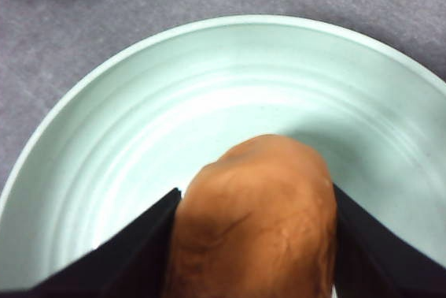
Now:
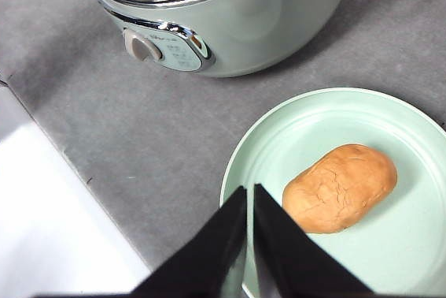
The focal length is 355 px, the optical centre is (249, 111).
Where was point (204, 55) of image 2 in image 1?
out of view
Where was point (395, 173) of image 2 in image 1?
hidden
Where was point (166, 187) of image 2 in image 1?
out of view
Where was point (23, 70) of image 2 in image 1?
out of view
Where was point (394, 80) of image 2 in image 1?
[377, 0]
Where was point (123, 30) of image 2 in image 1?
out of view
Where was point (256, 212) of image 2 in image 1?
on the gripper
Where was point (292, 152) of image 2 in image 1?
[158, 154]
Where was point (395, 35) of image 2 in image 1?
out of view
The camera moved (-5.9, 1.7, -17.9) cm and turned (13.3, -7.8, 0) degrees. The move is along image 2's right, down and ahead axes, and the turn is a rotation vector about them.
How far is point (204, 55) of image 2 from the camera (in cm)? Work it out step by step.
In image 1: out of view, so can't triangulate
Estimated depth ≈ 31.1 cm
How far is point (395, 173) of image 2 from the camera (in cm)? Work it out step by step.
In image 1: hidden, so can't triangulate
Estimated depth ≈ 26.7 cm
